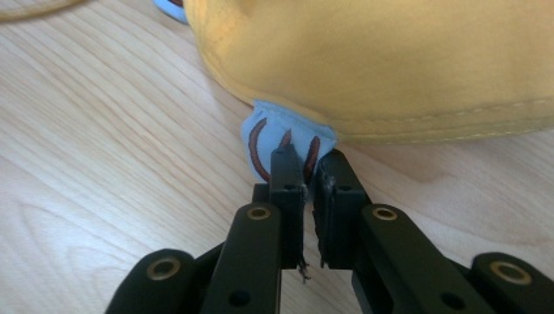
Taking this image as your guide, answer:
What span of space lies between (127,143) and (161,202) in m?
0.04

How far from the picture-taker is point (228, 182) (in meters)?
0.13

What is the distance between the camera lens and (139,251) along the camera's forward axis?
0.400 feet

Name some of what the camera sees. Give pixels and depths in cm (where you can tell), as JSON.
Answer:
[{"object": "light-blue fabric ear", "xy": [288, 134], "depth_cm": 10.7}, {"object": "yellow hat", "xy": [392, 59]}]

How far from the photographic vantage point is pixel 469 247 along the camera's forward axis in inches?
5.09

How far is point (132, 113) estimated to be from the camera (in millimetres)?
142

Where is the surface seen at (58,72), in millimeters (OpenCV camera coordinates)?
(-115, -44, 148)

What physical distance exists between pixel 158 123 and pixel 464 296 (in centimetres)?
13.6

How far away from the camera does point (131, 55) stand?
153 millimetres

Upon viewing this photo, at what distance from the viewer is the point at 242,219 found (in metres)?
0.07

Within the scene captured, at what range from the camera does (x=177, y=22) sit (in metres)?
0.16

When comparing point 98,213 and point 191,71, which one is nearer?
point 98,213

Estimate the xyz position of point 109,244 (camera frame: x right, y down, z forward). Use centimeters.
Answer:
(-7.3, 3.8, 12.2)

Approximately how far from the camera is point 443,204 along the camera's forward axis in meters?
0.14

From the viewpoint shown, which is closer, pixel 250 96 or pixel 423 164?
pixel 250 96

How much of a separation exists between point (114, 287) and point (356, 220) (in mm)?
104

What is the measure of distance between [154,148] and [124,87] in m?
0.04
